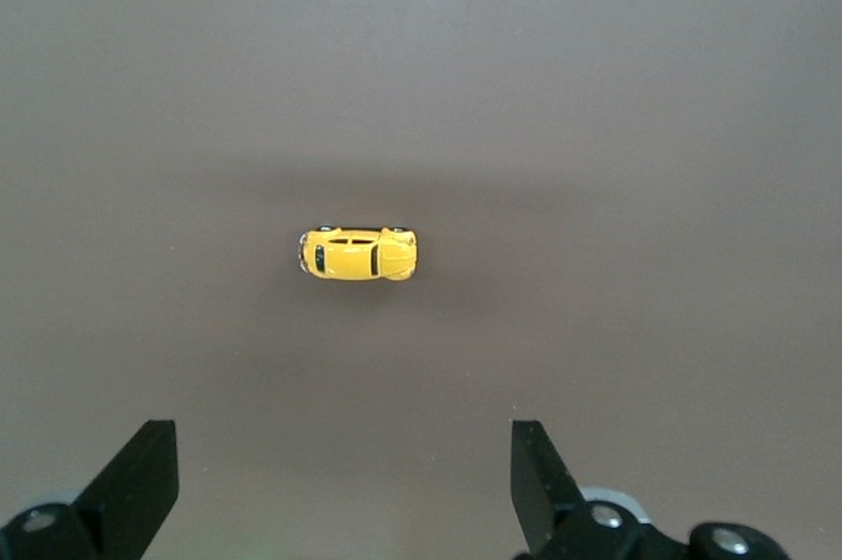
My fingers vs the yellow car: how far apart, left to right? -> 3.3 centimeters left
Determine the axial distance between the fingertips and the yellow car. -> 35.1 centimeters
